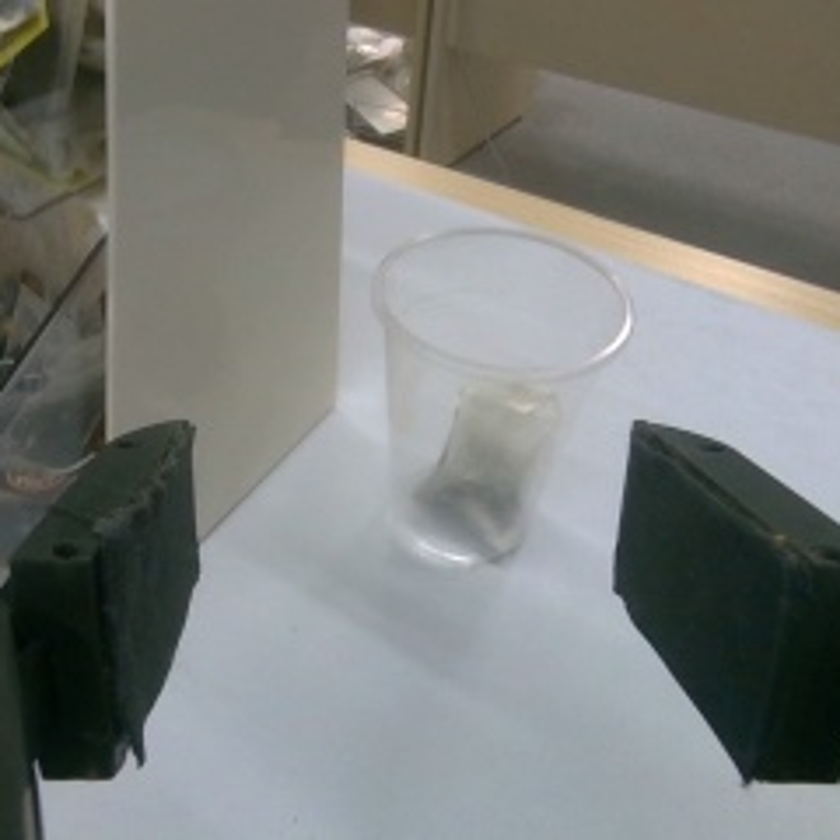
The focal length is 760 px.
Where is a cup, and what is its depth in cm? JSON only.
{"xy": [502, 306], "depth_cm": 23.8}
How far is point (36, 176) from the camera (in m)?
0.157
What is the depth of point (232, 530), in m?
0.262
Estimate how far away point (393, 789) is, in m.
0.203
